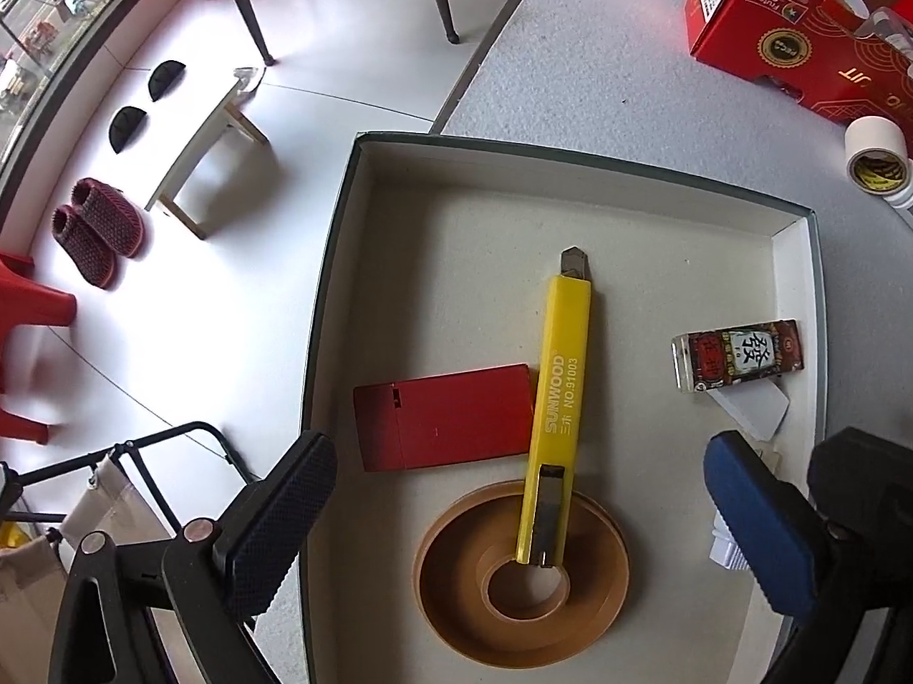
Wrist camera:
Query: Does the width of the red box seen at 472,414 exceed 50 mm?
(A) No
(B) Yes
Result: A
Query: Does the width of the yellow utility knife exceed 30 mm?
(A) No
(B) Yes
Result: A
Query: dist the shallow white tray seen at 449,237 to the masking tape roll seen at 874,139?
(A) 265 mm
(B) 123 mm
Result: A
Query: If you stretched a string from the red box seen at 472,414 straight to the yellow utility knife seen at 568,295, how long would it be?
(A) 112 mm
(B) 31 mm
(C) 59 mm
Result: C
